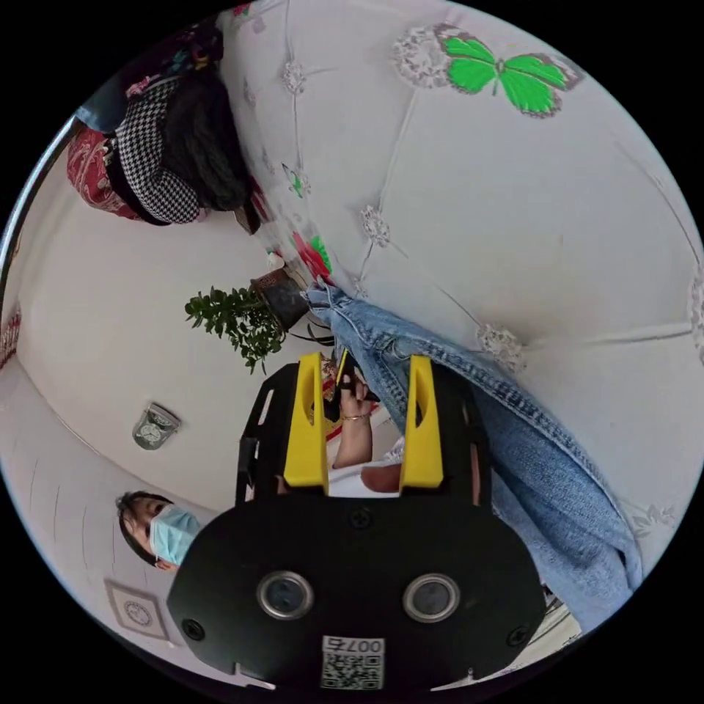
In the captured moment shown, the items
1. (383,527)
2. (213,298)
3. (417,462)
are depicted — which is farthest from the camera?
(213,298)

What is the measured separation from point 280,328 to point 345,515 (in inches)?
43.11

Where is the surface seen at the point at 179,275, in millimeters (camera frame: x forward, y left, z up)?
(1165, 1353, 665)

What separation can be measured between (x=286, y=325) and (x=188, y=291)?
40.24 inches

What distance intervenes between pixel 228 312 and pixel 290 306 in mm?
335

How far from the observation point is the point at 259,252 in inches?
54.08

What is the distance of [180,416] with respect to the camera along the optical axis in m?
1.603

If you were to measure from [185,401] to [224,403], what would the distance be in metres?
0.416

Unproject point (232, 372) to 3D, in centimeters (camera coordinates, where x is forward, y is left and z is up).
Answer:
(174.2, 115.6, -9.4)

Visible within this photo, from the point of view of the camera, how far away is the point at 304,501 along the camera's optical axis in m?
0.049

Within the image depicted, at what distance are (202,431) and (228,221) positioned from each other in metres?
1.990

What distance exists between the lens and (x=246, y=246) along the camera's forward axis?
1.310 m

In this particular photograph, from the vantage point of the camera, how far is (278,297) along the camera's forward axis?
985 mm

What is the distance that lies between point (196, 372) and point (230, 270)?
3.214ft

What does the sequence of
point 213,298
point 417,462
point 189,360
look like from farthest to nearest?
point 189,360 > point 213,298 > point 417,462

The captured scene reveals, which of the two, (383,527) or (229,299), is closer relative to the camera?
(383,527)

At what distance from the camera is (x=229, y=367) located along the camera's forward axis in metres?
1.720

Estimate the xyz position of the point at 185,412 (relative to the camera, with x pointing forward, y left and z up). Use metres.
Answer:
(1.630, 1.700, -0.505)

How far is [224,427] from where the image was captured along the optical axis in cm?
187.1

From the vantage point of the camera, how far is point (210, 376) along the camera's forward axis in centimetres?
166.1

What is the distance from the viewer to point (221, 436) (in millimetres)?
1881

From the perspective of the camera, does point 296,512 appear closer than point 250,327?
Yes

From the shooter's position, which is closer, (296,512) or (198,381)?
(296,512)
